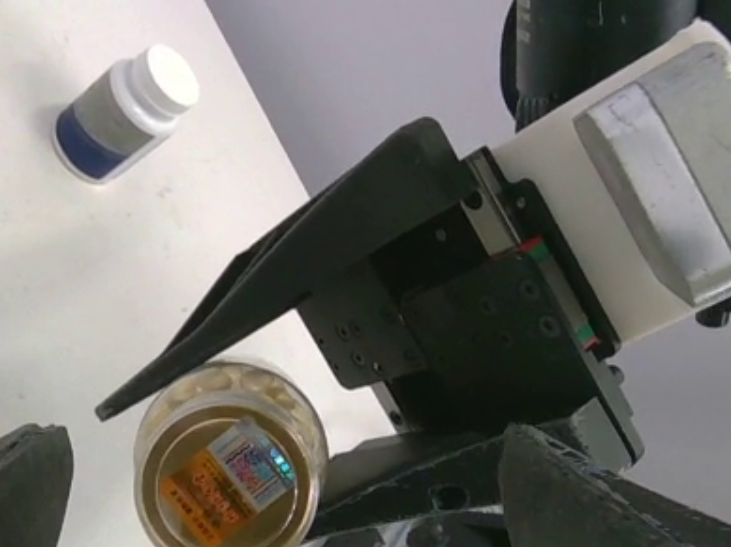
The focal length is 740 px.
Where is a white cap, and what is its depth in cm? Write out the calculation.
Pixel: (164, 85)
Edge pixels: (141, 53), (185, 112)
Apparent size = sqrt((185 - 141)**2 + (112 - 53)**2) = 74 px
True size ~ 3.9 cm
Depth = focal length * true size / apparent size = 740 * 3.9 / 74 = 39.0 cm
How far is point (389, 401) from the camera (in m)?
0.25
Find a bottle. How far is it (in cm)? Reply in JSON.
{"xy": [232, 452], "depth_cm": 15.8}
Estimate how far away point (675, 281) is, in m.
0.14
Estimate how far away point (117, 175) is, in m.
0.47
